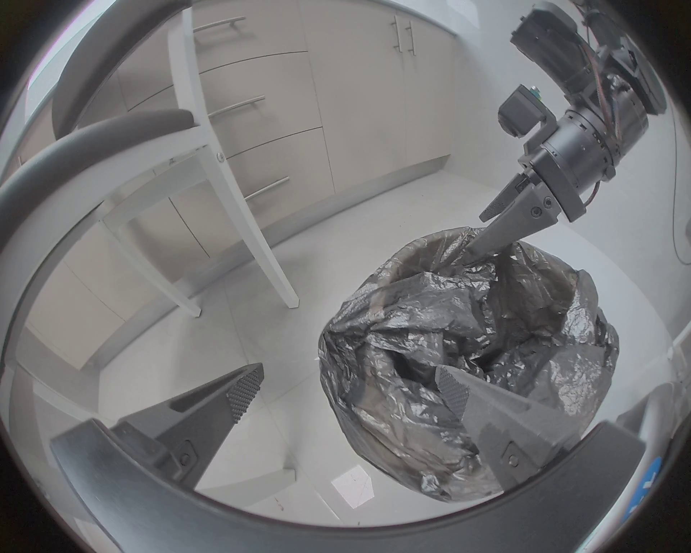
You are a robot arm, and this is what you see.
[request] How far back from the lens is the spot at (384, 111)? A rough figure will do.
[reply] The spot at (384, 111) lies at roughly 51 centimetres from the camera.
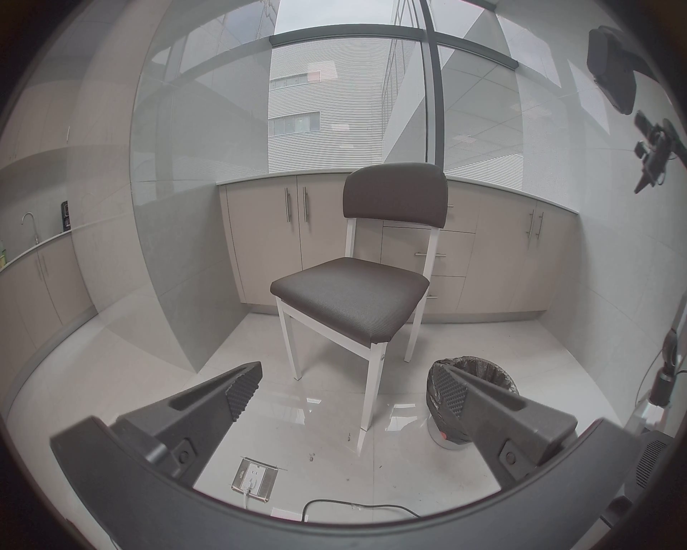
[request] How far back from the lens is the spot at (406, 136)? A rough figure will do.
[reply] The spot at (406, 136) lies at roughly 102 centimetres from the camera.
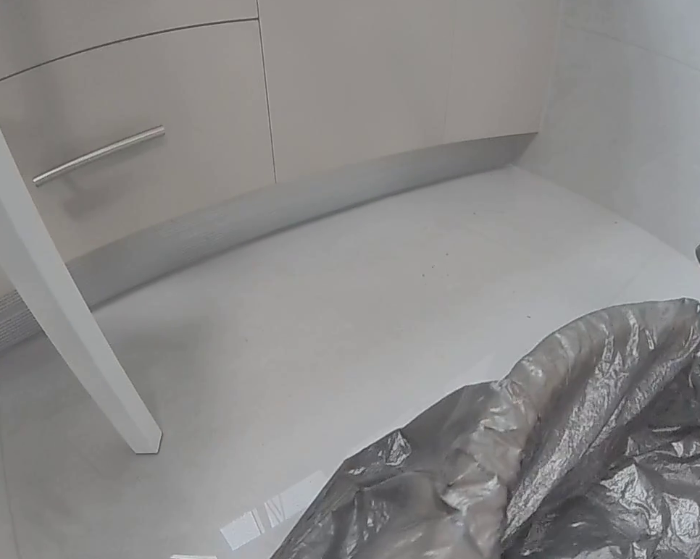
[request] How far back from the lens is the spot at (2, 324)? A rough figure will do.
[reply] The spot at (2, 324) lies at roughly 39 centimetres from the camera.
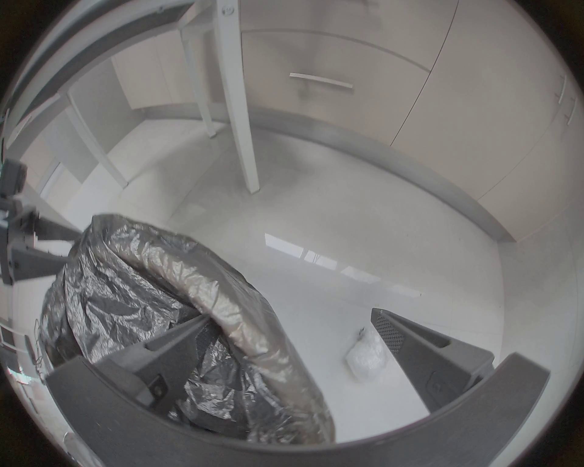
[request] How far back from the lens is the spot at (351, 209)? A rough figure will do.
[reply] The spot at (351, 209) lies at roughly 39 centimetres from the camera.
